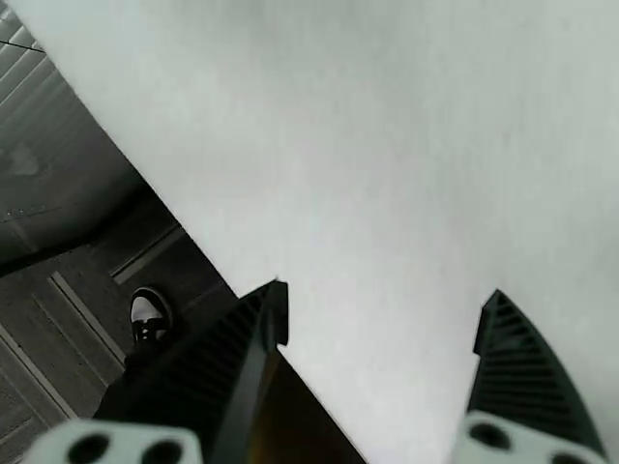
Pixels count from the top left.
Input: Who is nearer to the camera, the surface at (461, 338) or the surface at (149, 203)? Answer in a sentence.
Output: Of the surface at (461, 338) and the surface at (149, 203), nearest the camera position is the surface at (461, 338).
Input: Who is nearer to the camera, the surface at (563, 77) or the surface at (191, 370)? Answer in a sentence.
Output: Of the surface at (563, 77) and the surface at (191, 370), nearest the camera position is the surface at (191, 370).
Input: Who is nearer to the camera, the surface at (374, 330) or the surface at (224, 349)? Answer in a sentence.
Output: Of the surface at (374, 330) and the surface at (224, 349), nearest the camera position is the surface at (224, 349).
